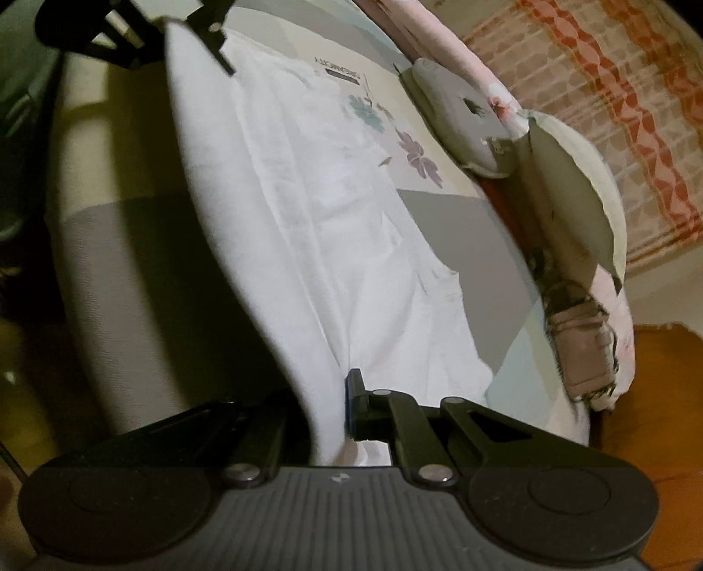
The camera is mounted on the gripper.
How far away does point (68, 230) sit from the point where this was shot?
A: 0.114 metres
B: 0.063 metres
A: 0.114 metres
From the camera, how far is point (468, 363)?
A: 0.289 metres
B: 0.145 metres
A: 0.289 metres
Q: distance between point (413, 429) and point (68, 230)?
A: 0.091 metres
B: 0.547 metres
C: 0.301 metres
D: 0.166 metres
D: 0.166 metres
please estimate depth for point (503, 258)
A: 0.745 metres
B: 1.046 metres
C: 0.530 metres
C: 0.530 metres
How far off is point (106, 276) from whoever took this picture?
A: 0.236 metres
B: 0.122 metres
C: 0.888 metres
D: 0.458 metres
B: 0.122 metres
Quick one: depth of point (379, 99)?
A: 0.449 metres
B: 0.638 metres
A: 0.449 metres
